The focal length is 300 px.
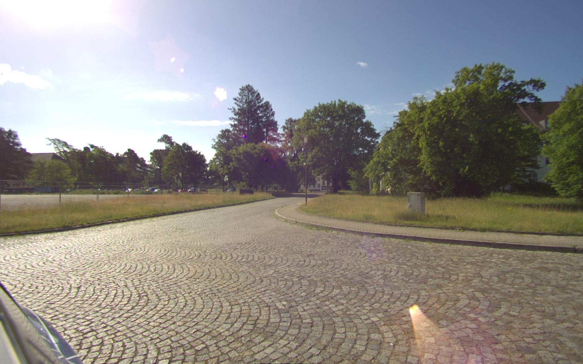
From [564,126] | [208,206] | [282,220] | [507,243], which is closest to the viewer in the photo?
[507,243]

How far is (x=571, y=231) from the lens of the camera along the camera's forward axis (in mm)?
8872

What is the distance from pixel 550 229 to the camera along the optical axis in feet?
29.8

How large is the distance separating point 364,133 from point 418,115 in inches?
1186

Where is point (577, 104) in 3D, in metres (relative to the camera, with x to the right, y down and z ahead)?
(29.34, -7.55, 30.58)

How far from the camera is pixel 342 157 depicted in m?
63.7

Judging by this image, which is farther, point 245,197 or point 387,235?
point 245,197

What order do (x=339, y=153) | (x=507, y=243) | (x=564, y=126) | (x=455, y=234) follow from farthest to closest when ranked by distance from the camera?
(x=339, y=153), (x=564, y=126), (x=455, y=234), (x=507, y=243)

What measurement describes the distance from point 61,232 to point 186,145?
6061 centimetres

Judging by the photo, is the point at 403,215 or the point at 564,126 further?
the point at 564,126

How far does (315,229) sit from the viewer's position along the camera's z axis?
13003 mm

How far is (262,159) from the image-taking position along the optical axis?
6173 centimetres

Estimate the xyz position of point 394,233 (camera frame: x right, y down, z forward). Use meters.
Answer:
(3.68, 1.73, 10.34)

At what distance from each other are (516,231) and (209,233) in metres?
10.1

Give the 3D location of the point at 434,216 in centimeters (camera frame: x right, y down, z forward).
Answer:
(565, 132, 1155)

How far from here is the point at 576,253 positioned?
7335 mm

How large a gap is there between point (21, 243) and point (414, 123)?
1081 inches

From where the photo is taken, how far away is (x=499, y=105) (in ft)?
101

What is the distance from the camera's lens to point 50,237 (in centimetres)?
1125

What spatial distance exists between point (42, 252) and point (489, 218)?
45.0 feet

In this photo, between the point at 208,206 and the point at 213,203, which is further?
the point at 213,203

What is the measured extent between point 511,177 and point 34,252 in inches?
1141

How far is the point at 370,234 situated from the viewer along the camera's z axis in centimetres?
1050
